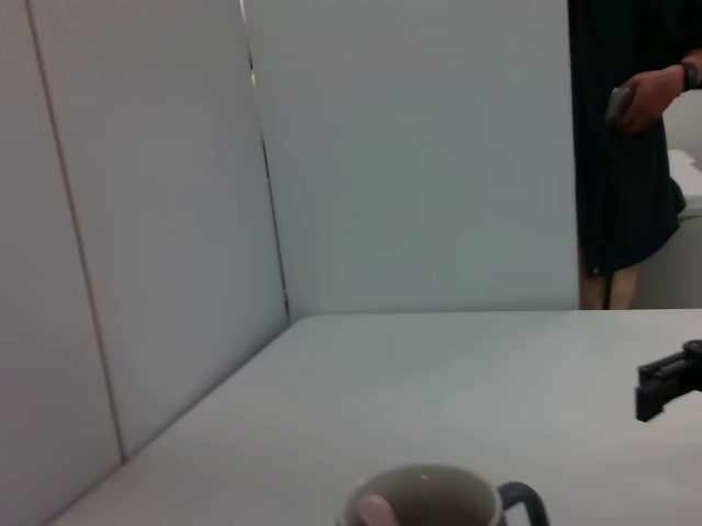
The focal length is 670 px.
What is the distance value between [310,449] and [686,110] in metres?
2.047

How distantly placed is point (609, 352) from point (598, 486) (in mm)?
246

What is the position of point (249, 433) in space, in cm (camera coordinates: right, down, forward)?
(-8.7, 15.6, 62.1)

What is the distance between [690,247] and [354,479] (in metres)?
1.053

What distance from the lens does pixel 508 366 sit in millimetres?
686

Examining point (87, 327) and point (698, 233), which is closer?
point (87, 327)

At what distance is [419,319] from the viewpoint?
2.831 feet

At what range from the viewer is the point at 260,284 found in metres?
0.837

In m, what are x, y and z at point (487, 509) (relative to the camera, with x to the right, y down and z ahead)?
(0.071, 0.120, 0.331)

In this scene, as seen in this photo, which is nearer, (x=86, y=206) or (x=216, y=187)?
(x=86, y=206)

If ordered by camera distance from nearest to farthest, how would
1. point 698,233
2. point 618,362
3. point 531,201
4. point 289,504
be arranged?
1. point 289,504
2. point 618,362
3. point 531,201
4. point 698,233

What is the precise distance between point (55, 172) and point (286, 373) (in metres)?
0.339

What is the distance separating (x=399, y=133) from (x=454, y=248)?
0.159 m

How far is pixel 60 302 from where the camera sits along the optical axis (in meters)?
0.527

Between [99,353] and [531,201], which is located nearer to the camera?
[99,353]

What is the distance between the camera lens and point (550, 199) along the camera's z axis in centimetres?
79.2

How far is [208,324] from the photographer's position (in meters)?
0.723

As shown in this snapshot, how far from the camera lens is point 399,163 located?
0.831 meters

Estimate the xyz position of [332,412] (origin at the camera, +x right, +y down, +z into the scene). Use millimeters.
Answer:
(-10, 140, 638)

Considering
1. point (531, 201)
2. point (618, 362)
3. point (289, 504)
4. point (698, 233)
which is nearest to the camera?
point (289, 504)

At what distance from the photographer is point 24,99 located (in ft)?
1.614

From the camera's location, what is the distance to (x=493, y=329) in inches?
31.25

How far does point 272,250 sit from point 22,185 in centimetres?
40.5
